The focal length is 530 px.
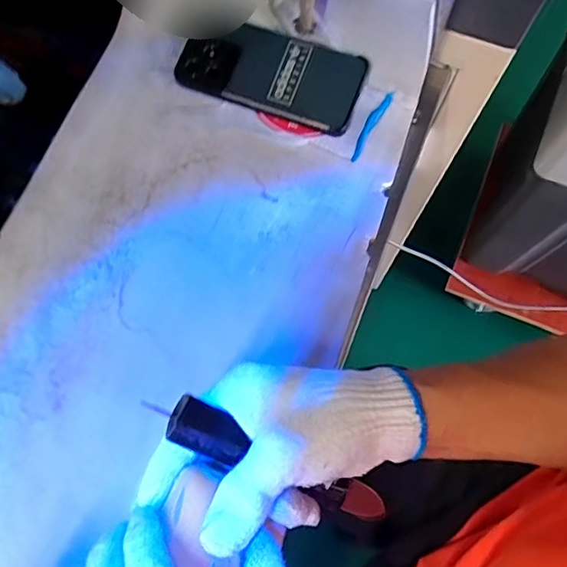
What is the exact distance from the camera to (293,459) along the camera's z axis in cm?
28.9

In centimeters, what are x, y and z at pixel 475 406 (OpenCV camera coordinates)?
(11.9, 7.6, 32.9)

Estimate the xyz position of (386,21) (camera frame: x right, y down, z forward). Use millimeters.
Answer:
(88, -223, 453)

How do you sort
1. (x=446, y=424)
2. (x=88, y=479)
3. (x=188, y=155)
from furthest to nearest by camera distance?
(x=188, y=155) > (x=88, y=479) > (x=446, y=424)

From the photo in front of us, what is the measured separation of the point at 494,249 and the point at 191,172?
90.2 cm

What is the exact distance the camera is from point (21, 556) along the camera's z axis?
0.365 meters

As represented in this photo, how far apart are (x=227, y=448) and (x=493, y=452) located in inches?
6.90

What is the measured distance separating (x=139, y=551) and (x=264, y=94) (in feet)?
1.227

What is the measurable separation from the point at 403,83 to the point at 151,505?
1.329 ft

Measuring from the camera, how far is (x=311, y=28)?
0.464 meters

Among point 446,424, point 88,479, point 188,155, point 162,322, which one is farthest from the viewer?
point 188,155

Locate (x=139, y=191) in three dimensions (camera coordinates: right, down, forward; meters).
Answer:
(-0.125, -0.079, 0.460)

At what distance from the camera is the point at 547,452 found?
35.1 centimetres

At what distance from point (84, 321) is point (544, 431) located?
1.119ft

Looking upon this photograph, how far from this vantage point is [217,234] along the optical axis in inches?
17.84

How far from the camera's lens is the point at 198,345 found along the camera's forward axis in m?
0.419

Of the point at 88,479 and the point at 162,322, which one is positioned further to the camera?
the point at 162,322

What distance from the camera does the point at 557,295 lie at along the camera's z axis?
1.066m

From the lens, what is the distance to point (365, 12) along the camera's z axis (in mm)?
455

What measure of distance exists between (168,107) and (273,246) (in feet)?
0.541

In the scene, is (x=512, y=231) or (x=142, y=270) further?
(x=512, y=231)

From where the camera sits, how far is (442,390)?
1.058 feet

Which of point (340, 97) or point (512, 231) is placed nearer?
point (340, 97)
